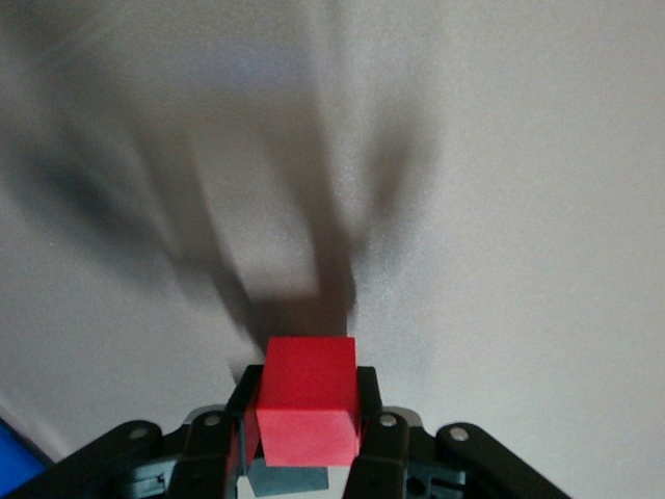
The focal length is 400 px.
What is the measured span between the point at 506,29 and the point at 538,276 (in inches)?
3.79

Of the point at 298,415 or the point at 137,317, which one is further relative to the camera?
the point at 137,317

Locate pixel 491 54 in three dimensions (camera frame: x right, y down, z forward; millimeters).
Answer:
(45, -57, 114)

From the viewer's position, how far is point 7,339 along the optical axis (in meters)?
0.161

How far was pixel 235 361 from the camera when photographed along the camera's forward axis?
179 mm

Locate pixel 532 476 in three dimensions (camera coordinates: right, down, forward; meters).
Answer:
(0.045, 0.051, 0.092)

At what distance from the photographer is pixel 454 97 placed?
12.1 cm

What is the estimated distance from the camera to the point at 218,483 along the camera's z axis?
85 mm

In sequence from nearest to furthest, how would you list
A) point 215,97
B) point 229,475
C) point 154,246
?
point 229,475 < point 215,97 < point 154,246

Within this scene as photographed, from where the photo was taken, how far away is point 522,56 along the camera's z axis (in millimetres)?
115

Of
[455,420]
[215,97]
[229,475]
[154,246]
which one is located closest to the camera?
[229,475]

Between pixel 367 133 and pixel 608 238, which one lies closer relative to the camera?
pixel 367 133

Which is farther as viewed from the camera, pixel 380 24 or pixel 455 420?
pixel 455 420

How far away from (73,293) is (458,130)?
0.150 m

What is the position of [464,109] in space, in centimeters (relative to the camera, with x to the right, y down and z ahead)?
(4.0, -4.4, 12.4)

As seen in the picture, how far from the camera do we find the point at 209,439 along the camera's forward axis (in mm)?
108

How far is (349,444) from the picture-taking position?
0.438 ft

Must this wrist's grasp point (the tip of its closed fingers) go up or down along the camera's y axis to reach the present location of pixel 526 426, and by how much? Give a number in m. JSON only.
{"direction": "down", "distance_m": 0.036}

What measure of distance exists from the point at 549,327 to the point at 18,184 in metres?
0.212

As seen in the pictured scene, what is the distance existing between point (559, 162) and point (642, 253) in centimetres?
6.1

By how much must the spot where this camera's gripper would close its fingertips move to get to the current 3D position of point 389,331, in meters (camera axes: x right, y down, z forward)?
(0.034, -0.028, 0.012)

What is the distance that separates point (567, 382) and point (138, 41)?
0.234m

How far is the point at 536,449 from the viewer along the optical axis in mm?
241

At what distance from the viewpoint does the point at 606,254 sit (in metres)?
0.160

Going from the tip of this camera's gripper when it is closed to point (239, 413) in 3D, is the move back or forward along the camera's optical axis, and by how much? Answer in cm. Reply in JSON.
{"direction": "back", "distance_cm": 4.0}

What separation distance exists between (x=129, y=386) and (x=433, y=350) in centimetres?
14.1

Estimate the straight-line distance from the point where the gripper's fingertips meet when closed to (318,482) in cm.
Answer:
3.8
